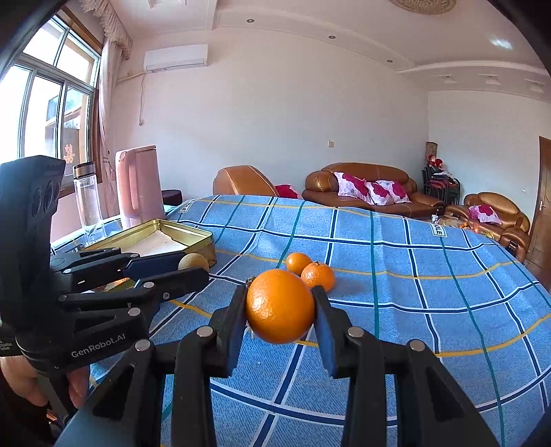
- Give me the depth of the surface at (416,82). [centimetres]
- 265cm
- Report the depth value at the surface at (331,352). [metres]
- 0.07m
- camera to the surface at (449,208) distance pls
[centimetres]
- 241cm
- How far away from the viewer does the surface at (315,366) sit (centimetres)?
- 17cm
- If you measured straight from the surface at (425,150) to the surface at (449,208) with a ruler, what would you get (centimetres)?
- 173cm
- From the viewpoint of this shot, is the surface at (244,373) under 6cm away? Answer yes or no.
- no
